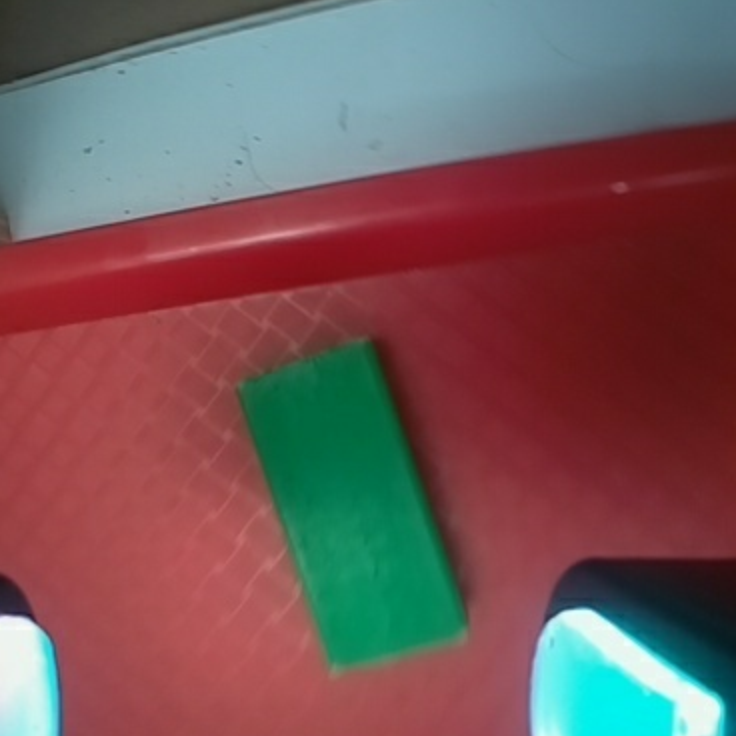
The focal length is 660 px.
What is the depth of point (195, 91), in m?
0.155
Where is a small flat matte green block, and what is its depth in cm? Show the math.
Location: (355, 505)
Endpoints: (303, 358), (402, 654)
Size in the image = √((402 − 303)² + (654 − 358)²) = 312 px
Physical size ≈ 6.5 cm
Distance from the camera = focal length × physical size / size in the image = 660 × 6.5 / 312 = 13.8 cm
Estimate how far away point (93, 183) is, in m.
0.161
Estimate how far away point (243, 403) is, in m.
0.141
